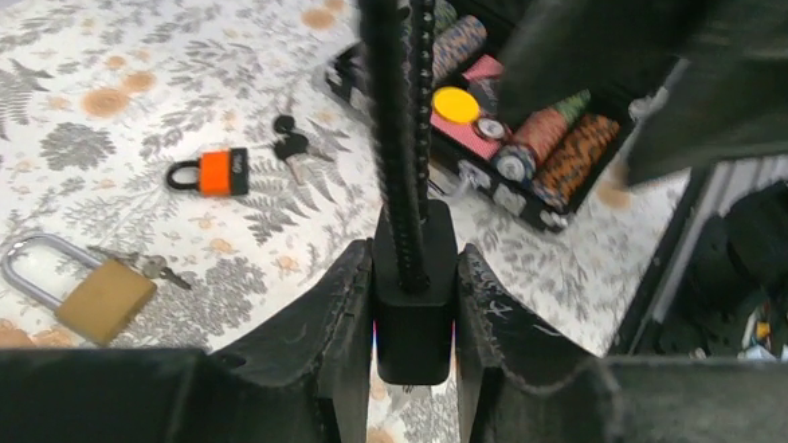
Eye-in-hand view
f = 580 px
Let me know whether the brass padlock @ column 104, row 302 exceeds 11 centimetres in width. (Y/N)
N
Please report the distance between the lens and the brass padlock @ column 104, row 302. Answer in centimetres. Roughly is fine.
43
